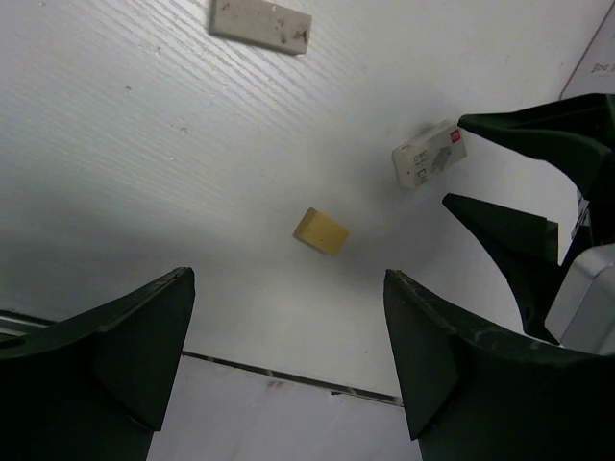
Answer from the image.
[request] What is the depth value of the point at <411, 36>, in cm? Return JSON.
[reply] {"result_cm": 25.4}
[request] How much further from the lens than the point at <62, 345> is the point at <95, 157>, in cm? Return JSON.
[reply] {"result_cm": 12.5}
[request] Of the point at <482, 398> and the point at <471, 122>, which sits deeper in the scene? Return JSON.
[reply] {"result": "point at <471, 122>"}
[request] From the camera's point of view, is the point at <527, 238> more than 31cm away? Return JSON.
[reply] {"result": false}
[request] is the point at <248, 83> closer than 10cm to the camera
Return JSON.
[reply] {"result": false}
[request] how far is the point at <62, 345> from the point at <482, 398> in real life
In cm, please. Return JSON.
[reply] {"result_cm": 7.9}
